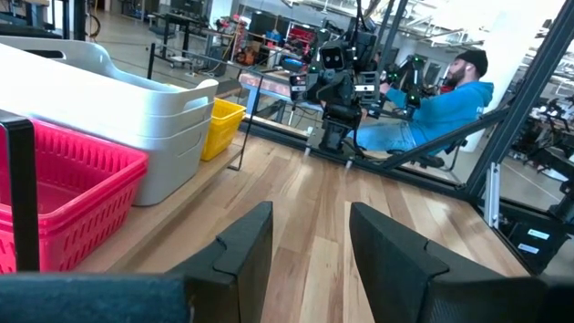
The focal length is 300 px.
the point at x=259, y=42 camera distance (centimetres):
348.8
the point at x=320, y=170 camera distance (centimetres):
64.6
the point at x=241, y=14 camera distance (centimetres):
347.2
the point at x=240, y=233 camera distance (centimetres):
7.8
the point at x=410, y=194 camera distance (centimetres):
64.9
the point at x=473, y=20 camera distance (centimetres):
310.0
